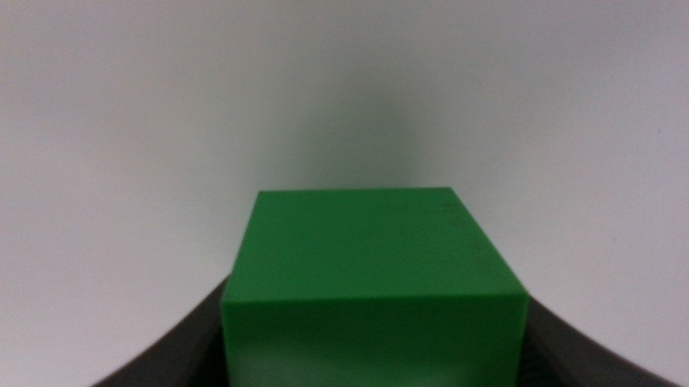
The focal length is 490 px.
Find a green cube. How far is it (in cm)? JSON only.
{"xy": [370, 258], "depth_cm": 10.1}
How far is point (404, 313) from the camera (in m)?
0.089
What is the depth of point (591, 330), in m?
0.185
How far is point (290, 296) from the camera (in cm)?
8.8
